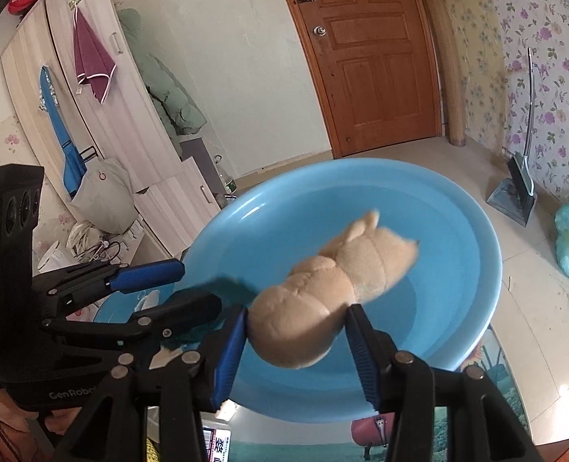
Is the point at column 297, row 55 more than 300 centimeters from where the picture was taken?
no
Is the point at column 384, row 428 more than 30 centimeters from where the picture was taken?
no
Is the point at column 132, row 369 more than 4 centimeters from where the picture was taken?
yes
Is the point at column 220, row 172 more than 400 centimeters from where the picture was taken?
no
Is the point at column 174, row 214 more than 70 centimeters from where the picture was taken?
yes
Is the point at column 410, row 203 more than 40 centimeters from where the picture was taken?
no
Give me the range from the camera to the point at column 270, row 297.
10.9 centimeters
